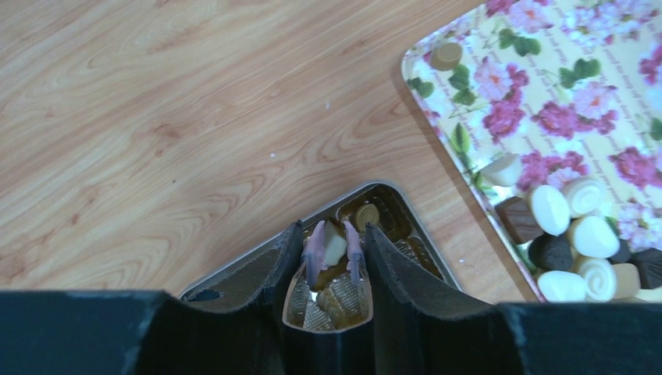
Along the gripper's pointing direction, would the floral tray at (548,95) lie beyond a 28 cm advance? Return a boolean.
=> False
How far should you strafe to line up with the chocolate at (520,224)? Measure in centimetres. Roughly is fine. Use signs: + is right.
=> +15
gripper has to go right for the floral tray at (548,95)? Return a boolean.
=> True
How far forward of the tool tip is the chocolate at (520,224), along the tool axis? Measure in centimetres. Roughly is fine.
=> 7
